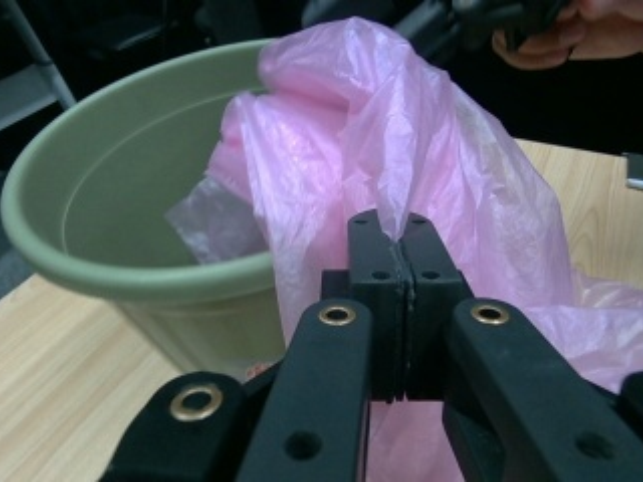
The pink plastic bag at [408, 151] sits 116 millimetres from the camera.
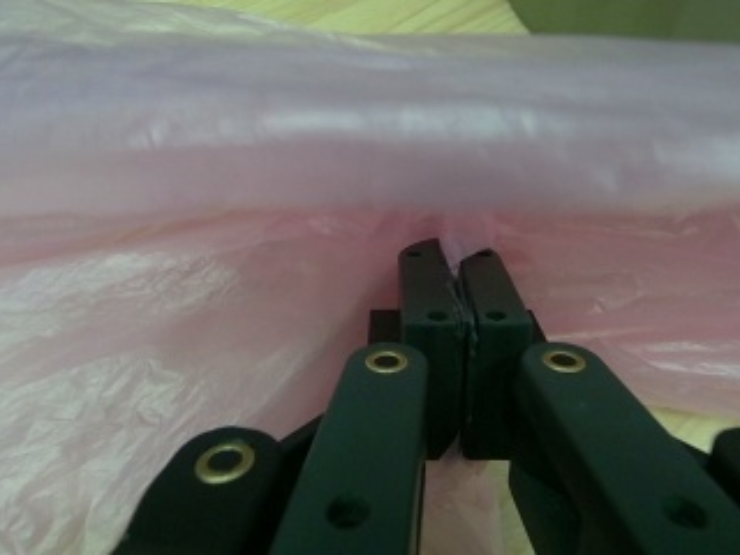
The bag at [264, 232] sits 139 millimetres from the camera.
